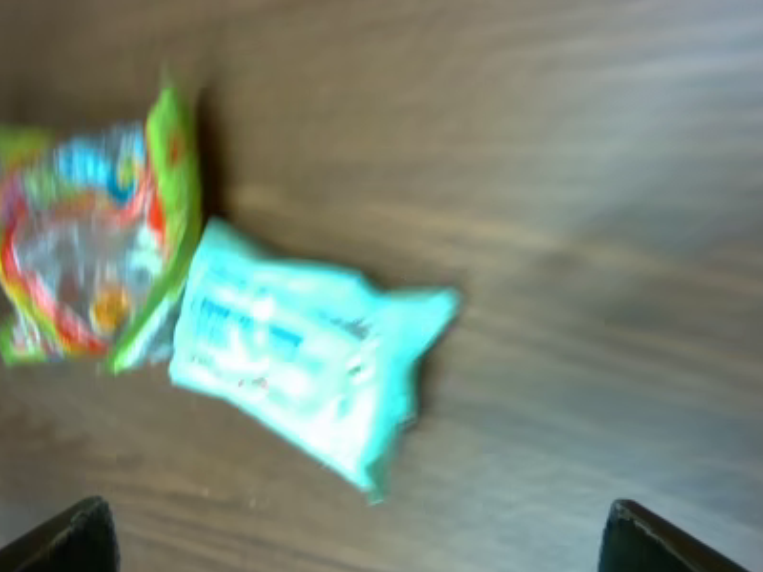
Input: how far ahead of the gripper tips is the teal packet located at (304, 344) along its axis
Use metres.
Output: 0.145 m.
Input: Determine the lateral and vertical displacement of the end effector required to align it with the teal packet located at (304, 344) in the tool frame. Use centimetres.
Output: Left 2.1 cm; down 4.4 cm.
